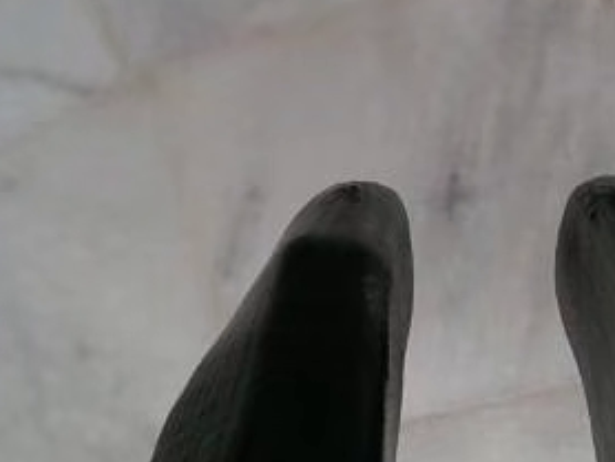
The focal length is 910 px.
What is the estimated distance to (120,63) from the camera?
775 millimetres

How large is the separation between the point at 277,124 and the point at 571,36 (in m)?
0.242

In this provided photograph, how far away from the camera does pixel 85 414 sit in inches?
31.48

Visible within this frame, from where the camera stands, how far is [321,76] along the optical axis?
713 mm

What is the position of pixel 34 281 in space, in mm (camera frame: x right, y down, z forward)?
(-232, 42, 813)

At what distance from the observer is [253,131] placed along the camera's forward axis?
2.408 feet

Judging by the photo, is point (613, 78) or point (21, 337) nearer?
point (613, 78)

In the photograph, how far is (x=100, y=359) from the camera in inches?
31.19

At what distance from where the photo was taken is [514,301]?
2.183 ft

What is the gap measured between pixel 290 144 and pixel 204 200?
8.7 centimetres

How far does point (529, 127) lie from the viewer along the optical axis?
0.660 metres

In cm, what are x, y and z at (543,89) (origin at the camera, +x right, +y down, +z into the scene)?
(17.7, -10.6, 65.6)

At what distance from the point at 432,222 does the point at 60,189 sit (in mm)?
327

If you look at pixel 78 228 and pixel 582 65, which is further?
pixel 78 228

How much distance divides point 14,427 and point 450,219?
0.423 meters

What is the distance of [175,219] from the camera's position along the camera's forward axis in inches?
29.94

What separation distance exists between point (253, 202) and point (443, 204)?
0.156 meters

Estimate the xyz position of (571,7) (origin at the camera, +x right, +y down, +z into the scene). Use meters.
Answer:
(0.198, -0.168, 0.647)

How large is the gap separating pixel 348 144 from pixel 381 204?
0.617m

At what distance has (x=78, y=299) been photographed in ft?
2.615
